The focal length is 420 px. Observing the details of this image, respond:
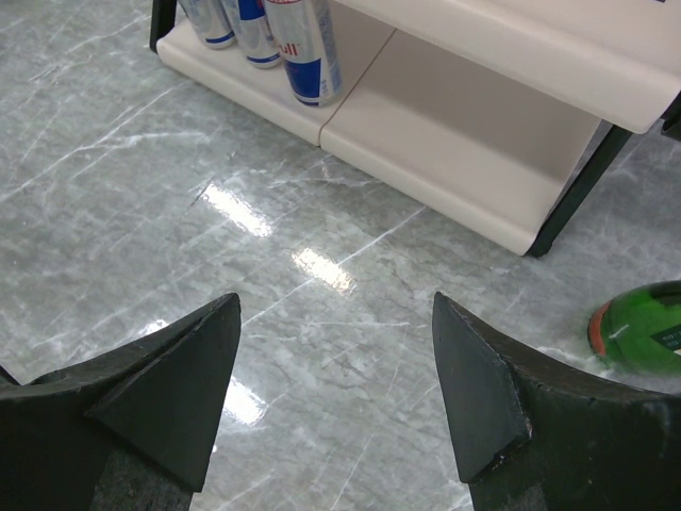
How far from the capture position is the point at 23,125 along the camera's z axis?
19.48 inches

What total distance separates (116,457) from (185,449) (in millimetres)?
31

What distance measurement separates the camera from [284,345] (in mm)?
391

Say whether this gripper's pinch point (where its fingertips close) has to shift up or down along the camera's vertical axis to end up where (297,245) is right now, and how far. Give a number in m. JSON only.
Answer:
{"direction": "up", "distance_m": 0.026}

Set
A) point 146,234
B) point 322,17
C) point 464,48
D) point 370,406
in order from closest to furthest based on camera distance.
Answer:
1. point 464,48
2. point 322,17
3. point 370,406
4. point 146,234

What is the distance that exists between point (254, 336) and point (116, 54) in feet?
1.302

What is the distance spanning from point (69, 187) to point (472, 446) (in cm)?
51.4

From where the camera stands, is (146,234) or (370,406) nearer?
(370,406)

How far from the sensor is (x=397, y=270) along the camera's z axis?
401 millimetres

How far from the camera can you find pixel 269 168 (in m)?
0.445

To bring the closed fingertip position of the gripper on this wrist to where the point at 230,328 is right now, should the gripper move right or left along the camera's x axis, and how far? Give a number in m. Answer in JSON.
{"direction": "left", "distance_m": 0.034}

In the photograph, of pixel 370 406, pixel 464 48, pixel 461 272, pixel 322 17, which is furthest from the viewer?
pixel 461 272

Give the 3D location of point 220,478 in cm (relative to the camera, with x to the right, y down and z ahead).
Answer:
(-11.2, 19.8, 36.4)

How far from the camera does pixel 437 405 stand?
0.364 metres

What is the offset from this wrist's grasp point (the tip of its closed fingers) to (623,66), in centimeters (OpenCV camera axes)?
(12.7, -10.1, 3.4)

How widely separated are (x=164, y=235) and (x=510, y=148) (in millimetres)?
358

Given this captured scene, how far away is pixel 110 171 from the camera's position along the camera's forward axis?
464 millimetres

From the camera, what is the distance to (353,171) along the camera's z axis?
1.427ft

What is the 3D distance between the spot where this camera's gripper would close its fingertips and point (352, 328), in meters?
0.246

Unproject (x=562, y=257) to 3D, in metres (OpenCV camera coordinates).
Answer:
(0.201, 0.004, 0.390)

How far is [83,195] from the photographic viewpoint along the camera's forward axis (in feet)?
1.507

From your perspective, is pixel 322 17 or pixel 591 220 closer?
pixel 322 17

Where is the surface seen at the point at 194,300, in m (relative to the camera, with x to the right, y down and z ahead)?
(-0.152, 0.047, 0.413)

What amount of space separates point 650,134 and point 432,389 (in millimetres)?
335

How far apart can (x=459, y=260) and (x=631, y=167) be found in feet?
0.644

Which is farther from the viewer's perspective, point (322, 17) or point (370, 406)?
point (370, 406)

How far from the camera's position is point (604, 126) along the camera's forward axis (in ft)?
1.374
